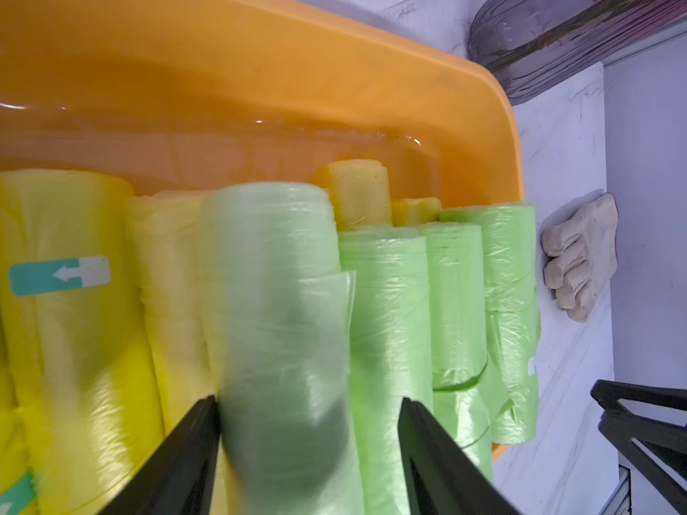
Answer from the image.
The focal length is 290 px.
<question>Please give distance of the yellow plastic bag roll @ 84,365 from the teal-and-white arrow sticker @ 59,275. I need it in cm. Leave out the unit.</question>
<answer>3.1</answer>
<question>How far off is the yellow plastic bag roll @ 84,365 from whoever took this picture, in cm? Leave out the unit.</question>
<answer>9.6</answer>
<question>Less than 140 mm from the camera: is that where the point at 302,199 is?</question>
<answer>yes</answer>
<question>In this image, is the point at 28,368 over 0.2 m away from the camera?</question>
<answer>no</answer>
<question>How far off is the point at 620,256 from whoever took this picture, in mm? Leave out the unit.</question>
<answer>562</answer>
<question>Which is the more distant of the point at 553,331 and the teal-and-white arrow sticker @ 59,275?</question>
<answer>point at 553,331</answer>
